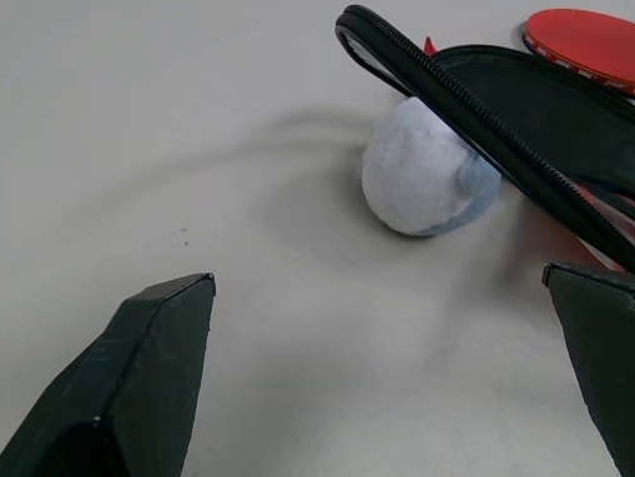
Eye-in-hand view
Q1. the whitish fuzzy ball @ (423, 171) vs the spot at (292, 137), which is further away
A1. the spot at (292, 137)

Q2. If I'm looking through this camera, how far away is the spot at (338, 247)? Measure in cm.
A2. 21.7 centimetres

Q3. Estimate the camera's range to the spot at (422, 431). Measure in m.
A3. 0.166 metres

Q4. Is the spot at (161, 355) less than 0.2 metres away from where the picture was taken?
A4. yes

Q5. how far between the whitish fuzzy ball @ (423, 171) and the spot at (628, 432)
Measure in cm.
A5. 12.3 centimetres

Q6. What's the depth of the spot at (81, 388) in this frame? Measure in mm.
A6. 63 millimetres

